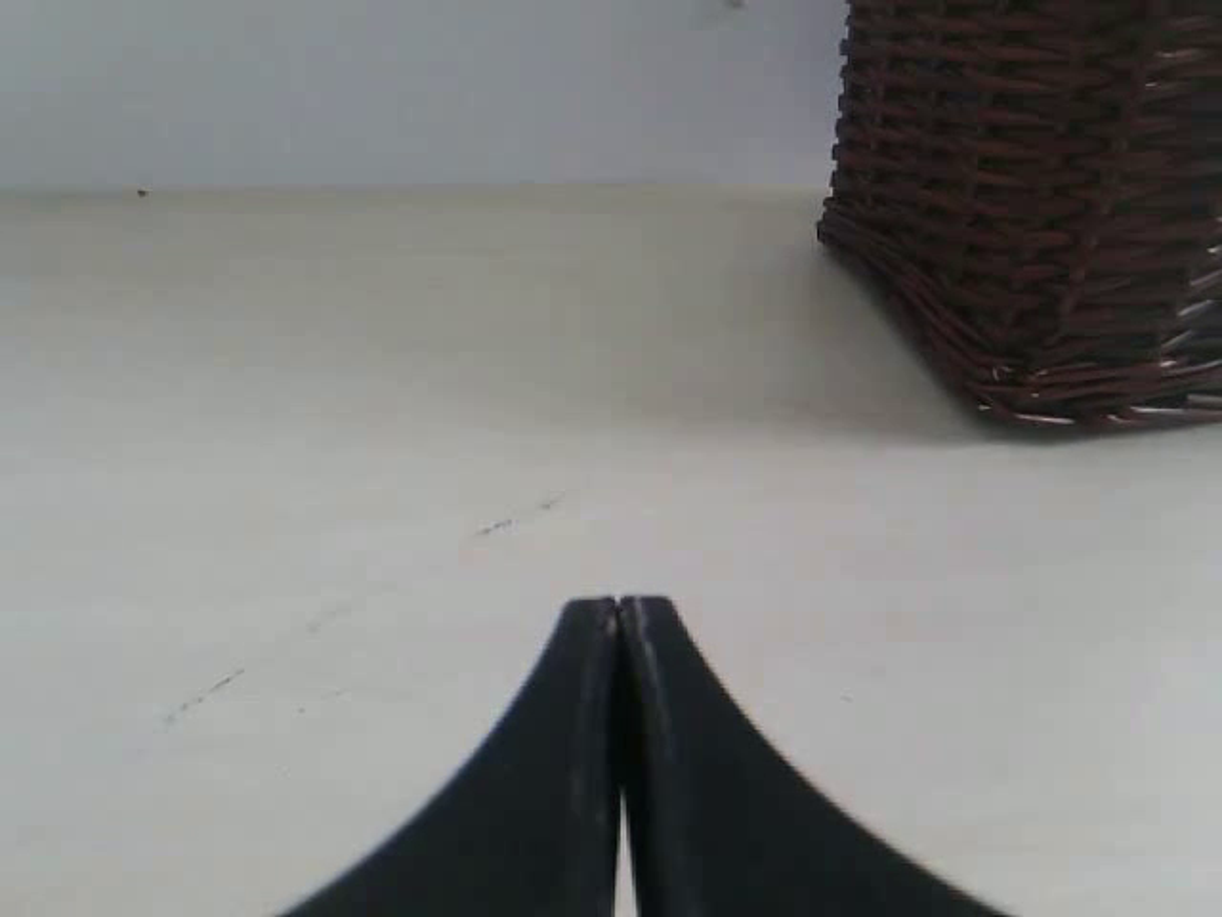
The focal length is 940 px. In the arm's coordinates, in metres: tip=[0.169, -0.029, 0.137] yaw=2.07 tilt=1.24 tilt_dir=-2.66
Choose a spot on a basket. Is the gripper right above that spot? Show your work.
Basket: at (1041, 191)
Going straight down, the gripper lands: below the picture
Gap right in the picture ≈ 0.180 m
Gap up in the picture ≈ 0.287 m
Picture right, in the arm's axes = (cos(yaw), sin(yaw)) = (cos(2.07), sin(2.07)) = (-0.479, 0.878)
Picture up, in the arm's axes = (-sin(yaw), cos(yaw)) = (-0.878, -0.479)
Move = gap right × picture right + gap up × picture up = 0.180 × (-0.479, 0.878) + 0.287 × (-0.878, -0.479) = (-0.338, 0.021) m
Target = tip + move = (0.169, -0.029) + (-0.338, 0.021) = (-0.169, -0.008) m
Length of the move = √((-0.338)² + 0.021²) = 0.339 m
Lined up (within 0.02 m)? 0.339 ≥ 0.02, so no
